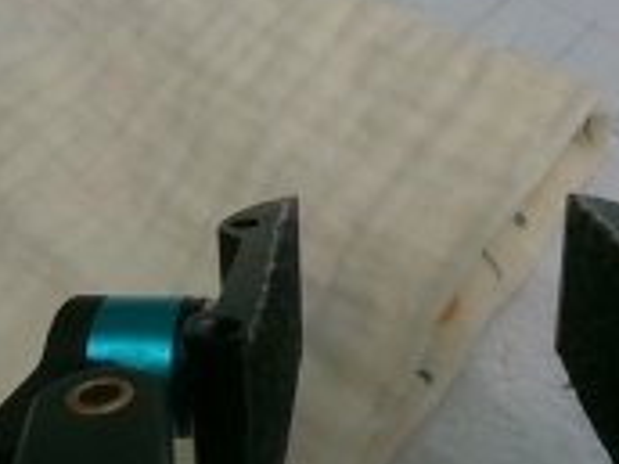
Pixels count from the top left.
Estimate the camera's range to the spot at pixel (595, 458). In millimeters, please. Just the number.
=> 117
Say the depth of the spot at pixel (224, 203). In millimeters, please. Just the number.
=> 132
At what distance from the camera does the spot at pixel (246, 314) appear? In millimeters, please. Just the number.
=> 74
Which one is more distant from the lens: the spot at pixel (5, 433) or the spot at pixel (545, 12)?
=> spot at pixel (545, 12)
